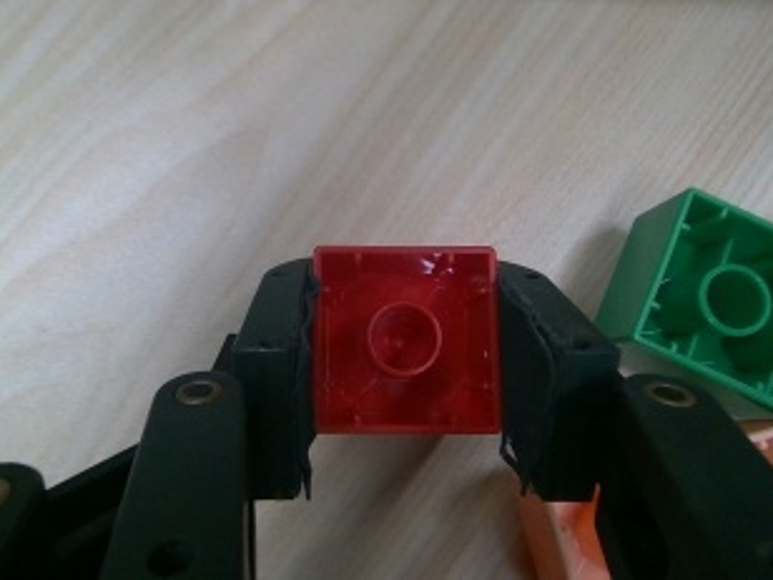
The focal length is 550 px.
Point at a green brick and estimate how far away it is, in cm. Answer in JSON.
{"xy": [759, 317], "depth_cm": 9.9}
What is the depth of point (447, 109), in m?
0.129
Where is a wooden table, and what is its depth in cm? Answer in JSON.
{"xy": [74, 166], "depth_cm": 12.6}
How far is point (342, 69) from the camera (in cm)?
13.1
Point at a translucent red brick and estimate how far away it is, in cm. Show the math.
Pixel: (402, 380)
Endpoints: (406, 247), (406, 433)
Apparent span = 433 - 247 = 186 px
Actual span: about 3.0 cm
Distance = focal length * actual span / apparent span = 550 * 3.0 / 186 = 8.9 cm
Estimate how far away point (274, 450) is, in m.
0.077
